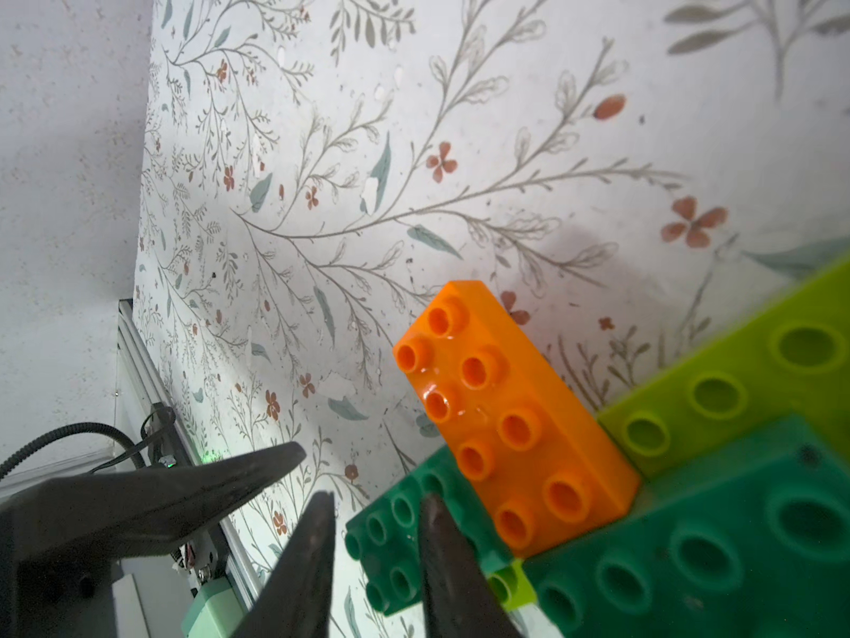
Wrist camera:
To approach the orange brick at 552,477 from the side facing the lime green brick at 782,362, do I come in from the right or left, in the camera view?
right
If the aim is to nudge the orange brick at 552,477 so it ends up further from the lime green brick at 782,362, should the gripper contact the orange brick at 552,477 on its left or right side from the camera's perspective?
right
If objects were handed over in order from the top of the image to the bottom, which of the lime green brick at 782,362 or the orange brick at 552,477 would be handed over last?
the orange brick
